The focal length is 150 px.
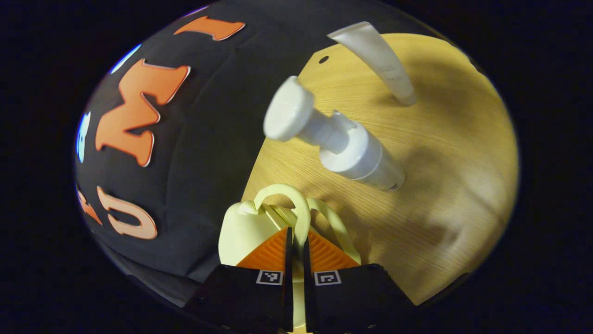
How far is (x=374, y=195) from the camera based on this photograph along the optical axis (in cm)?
20.3

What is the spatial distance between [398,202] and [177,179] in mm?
648

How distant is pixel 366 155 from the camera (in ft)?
0.327

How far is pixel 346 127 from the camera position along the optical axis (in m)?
0.101

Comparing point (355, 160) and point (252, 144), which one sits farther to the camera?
point (252, 144)

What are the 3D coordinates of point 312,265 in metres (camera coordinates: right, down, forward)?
(0.011, 0.073, 0.081)

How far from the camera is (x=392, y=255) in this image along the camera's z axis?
14.3 cm

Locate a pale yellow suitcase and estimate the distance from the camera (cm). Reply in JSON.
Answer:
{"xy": [246, 229], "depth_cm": 18.2}

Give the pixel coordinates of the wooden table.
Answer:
(453, 194)

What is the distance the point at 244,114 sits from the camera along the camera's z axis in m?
0.506

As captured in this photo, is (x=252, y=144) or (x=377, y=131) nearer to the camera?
(x=377, y=131)

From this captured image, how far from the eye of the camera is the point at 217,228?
60.4 centimetres

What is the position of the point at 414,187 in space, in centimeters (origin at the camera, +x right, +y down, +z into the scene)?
(16.2, 2.7, 15.4)

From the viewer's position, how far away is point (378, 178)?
12.9 centimetres

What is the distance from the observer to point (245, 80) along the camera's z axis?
43.7 centimetres

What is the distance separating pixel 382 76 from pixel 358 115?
4.70 inches

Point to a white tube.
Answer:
(380, 60)

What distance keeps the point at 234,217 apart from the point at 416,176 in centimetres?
28.0

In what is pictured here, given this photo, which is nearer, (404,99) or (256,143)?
(404,99)

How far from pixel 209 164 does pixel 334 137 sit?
0.542 metres

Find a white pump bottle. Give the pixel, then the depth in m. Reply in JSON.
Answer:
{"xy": [357, 153], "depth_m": 0.100}
